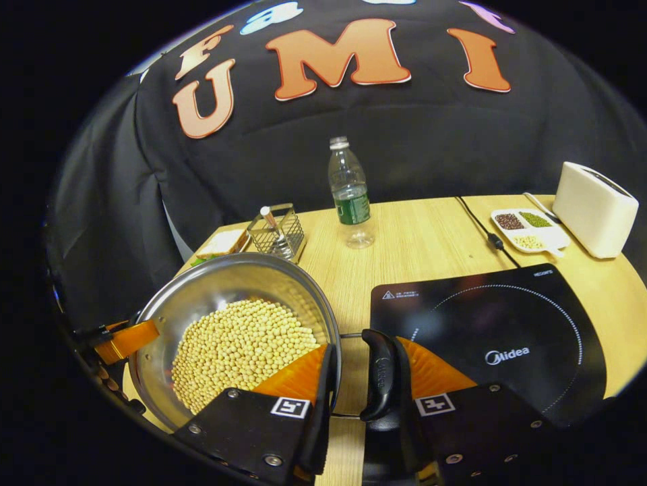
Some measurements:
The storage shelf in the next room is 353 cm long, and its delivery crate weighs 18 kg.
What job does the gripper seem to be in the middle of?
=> Handling a pot of beans, perhaps for cooking
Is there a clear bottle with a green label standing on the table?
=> Yes, a clear bottle with a green label is standing on the table.
What depth would a depth sensor at the camera report for pixel x=197, y=237? Answer in a sentence.
=> Its depth is about 85.3 centimeters.
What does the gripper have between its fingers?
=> The black handle of the metal pot appears to be between its fingers.
What's the additional depth of pixel x=290, y=206 compared with the pot at x=223, y=283? Tell me briefly.
=> About 17.1 centimeters.
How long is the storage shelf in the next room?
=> The storage shelf is 353 cm long.
How far from the camera would you say the black induction cooktop at x=499, y=325 is? Tell me briefly.
=> 14.6 centimeters from the camera.
